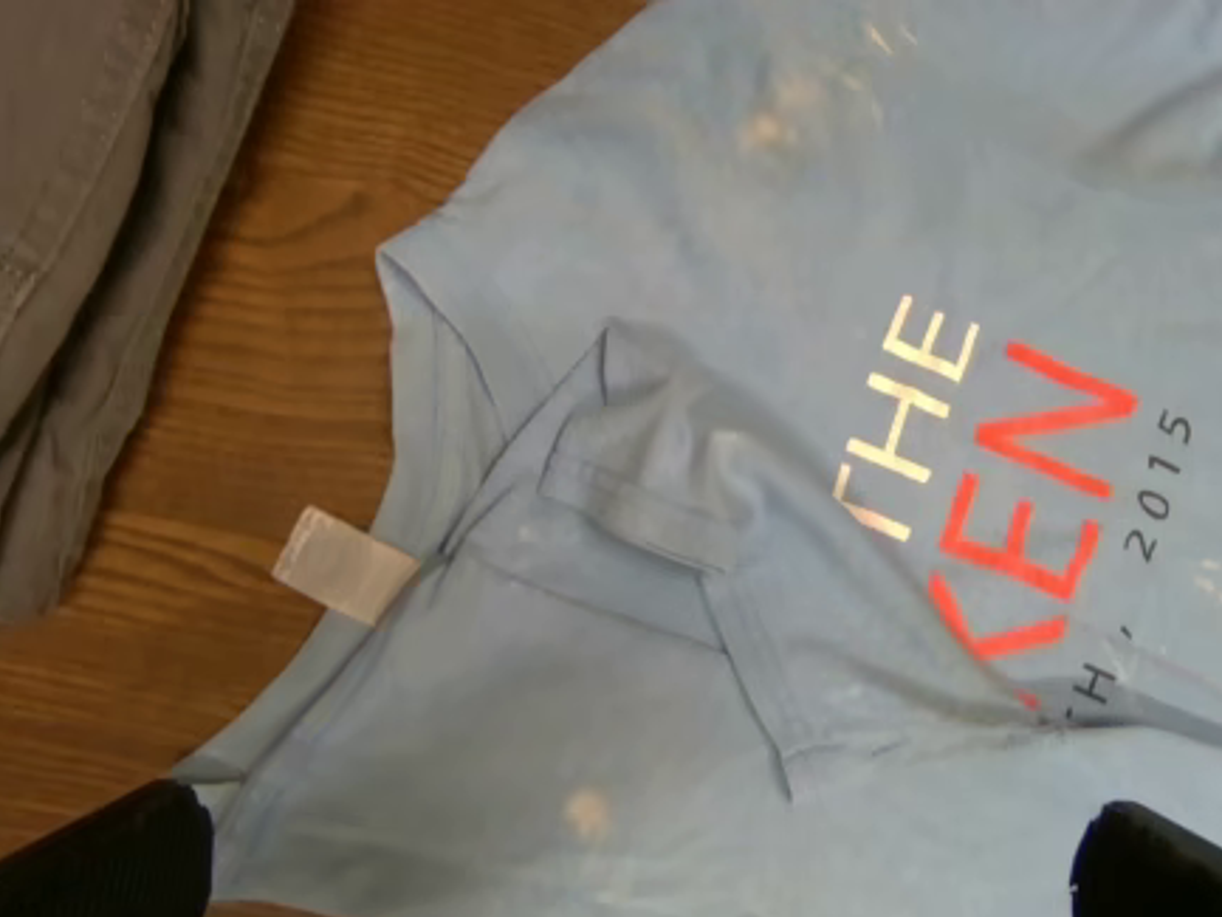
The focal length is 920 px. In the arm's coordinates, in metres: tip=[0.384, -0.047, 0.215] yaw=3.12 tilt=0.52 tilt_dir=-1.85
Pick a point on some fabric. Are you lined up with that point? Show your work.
Fabric: at (949, 450)
Spot straight below the gripper: (551, 638)
Gap right in the image: about 0.144 m
Gap up in the image: about 0.068 m
Image right, in the arm's axes = (cos(yaw), sin(yaw)) = (cos(3.12), sin(3.12)) = (-1.000, 0.022)
Image up, in the arm's axes = (-sin(yaw), cos(yaw)) = (-0.022, -1.000)
Move = gap right * image right + gap up * image up = 0.144 * (-1.000, 0.022) + 0.068 * (-0.022, -1.000) = (-0.145, -0.065) m
New position = tip + move = (0.384, -0.047) + (-0.145, -0.065) = (0.239, -0.112) m
Length of the move = sqrt((-0.145)^2 + (-0.065)^2) = 0.159 m
Lined up (within 0.02 m)? 0.159 >= 0.02, so no
